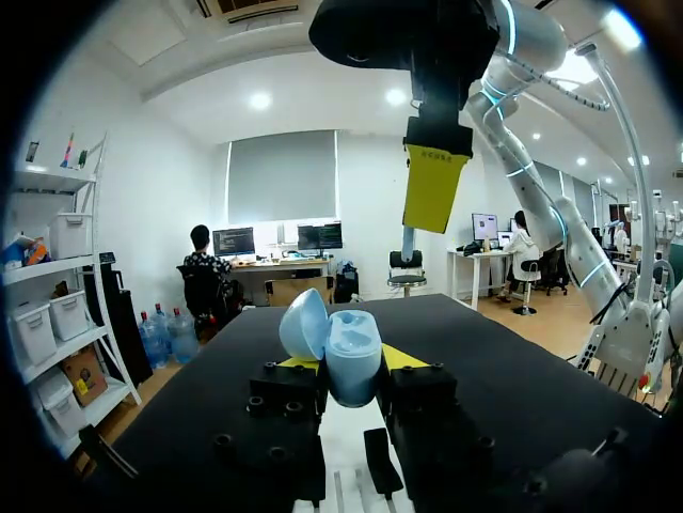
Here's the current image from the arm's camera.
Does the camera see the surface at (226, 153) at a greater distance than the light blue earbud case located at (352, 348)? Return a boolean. true
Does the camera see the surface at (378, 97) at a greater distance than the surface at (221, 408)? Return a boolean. true
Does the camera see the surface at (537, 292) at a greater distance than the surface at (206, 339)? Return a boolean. true
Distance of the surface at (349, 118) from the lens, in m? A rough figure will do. That's 2.5m.
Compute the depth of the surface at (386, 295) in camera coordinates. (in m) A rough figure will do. 3.0m from the camera.
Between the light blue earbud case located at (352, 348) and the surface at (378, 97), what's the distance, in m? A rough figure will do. Somewhere around 2.7m.
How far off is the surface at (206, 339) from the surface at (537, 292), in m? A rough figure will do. Just about 4.5m.
